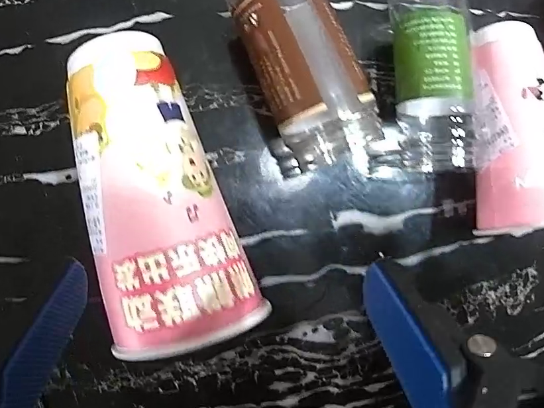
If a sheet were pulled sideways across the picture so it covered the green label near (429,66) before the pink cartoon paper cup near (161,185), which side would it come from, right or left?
right
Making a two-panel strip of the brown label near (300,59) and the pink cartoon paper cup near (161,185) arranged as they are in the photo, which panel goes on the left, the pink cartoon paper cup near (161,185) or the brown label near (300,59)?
the pink cartoon paper cup
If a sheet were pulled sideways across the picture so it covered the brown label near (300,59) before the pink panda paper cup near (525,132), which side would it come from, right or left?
left
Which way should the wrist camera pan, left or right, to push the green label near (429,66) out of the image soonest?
left
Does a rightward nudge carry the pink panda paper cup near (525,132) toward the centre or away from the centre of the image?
away from the centre
